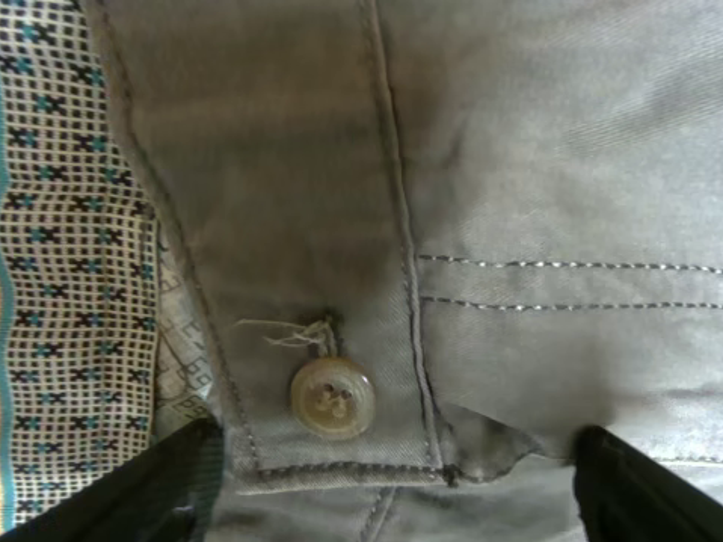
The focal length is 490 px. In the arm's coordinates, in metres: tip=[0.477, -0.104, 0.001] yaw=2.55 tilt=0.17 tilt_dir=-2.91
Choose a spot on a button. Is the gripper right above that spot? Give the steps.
Button: at (334, 400)
Where the gripper would land: (397, 444)
Offset right in the picture ≈ -0.012 m
Offset up in the picture ≈ 0.011 m
Picture right, in the arm's axes = (cos(yaw), sin(yaw)) = (cos(2.55), sin(2.55)) = (-0.830, 0.558)
Picture up, in the arm's axes = (-sin(yaw), cos(yaw)) = (-0.558, -0.830)
Move = offset right · picture right + offset up · picture up = -0.012 · (-0.830, 0.558) + 0.011 · (-0.558, -0.830) = (0.004, -0.016) m
Target = tip + move = (0.477, -0.104) + (0.004, -0.016) = (0.481, -0.120) m
Length of the move = √(0.004² + (-0.016)²) = 0.016 m
Lined up (within 0.02 m)? 0.016 < 0.02, so yes
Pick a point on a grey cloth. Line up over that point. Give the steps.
Grey cloth: at (553, 183)
Where the gripper would land: (397, 444)
Offset right in the picture ≈ 0.028 m
Offset up in the picture ≈ 0.050 m
Picture right, in the arm's axes = (cos(yaw), sin(yaw)) = (cos(2.55), sin(2.55)) = (-0.830, 0.558)
Picture up, in the arm's axes = (-sin(yaw), cos(yaw)) = (-0.558, -0.830)
Move = offset right · picture right + offset up · picture up = 0.028 · (-0.830, 0.558) + 0.050 · (-0.558, -0.830) = (-0.051, -0.026) m
Target = tip + move = (0.477, -0.104) + (-0.051, -0.026) = (0.426, -0.130) m
Length of the move = √((-0.051)² + (-0.026)²) = 0.057 m
Lined up before moving (within 0.02 m)? 0.057 ≥ 0.02, so no
